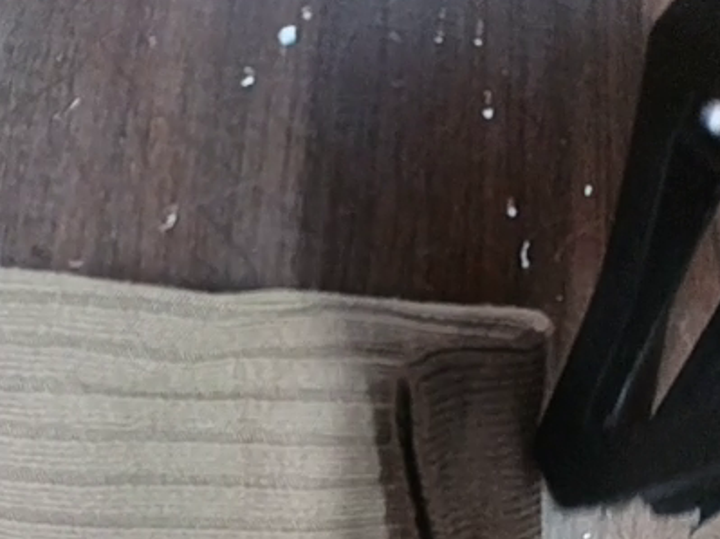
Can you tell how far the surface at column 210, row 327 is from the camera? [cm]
about 9.3 cm
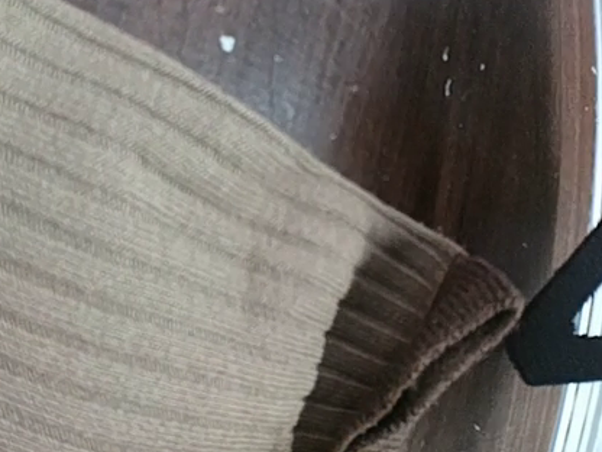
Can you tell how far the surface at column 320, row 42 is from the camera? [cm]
about 9.6 cm
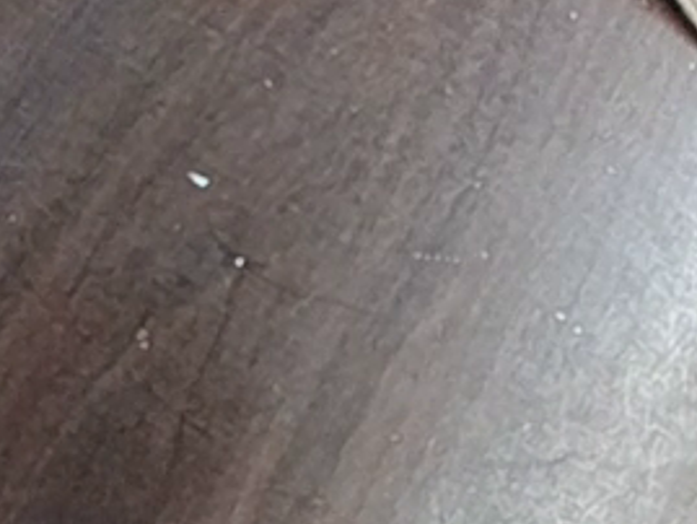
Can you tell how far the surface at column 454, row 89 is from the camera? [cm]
about 21.3 cm
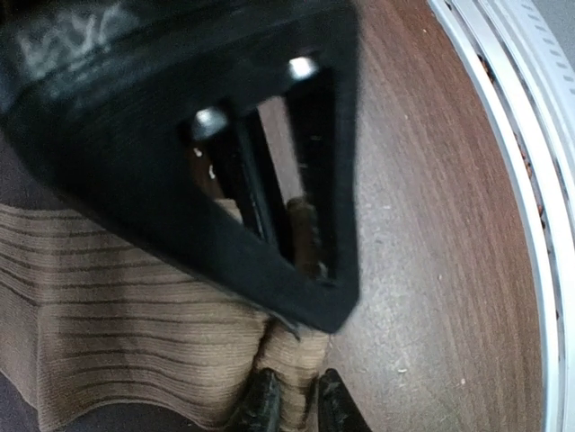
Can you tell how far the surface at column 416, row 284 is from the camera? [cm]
about 11.1 cm
